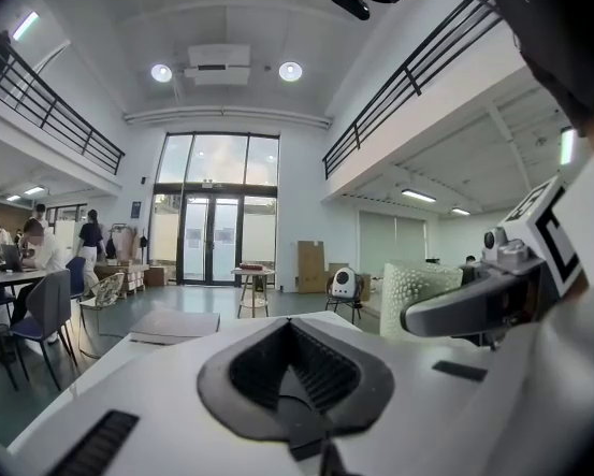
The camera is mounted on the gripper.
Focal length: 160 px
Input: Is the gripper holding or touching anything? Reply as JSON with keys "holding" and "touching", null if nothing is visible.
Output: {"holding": null, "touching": null}
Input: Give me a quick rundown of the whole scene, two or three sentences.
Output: It's a bright, high-ceilinged room with white walls, black-railed balconies on both sides and tall glass doors at the back. People are at the left near tables and chairs, and a small table and some cardboard stand further back. Up close there's a pale surface with a dark ribbed piece, plus a grey mechanical part and a black-and-white marker on the right.
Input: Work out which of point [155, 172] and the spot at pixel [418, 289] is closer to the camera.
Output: Point [155, 172] and the spot at pixel [418, 289] differ in depth, and the closer of them is the spot at pixel [418, 289].
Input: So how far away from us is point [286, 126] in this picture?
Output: The distance between the lens and point [286, 126] is 425 cm.
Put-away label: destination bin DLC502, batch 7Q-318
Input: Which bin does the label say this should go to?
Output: Bin DLC502
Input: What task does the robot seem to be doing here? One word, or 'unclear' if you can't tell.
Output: Unclear
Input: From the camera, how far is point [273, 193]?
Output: The camera sees point [273, 193] at a depth of 427 cm.
